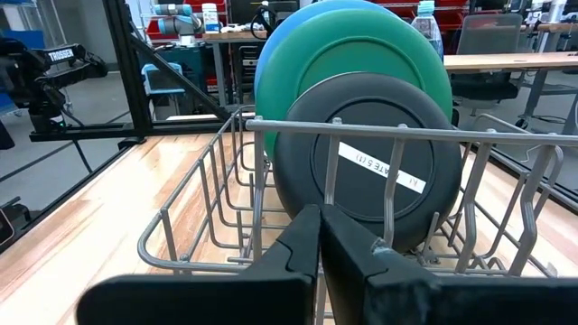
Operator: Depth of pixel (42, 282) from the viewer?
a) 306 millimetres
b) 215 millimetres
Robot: a
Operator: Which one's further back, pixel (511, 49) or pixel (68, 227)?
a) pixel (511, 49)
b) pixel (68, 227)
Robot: a
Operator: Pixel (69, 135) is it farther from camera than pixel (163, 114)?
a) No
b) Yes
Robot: a
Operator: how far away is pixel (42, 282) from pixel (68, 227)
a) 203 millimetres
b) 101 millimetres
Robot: b
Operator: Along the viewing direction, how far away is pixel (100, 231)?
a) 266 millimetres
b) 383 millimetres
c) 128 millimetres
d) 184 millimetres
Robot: b
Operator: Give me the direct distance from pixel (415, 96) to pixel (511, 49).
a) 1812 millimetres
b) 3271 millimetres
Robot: b
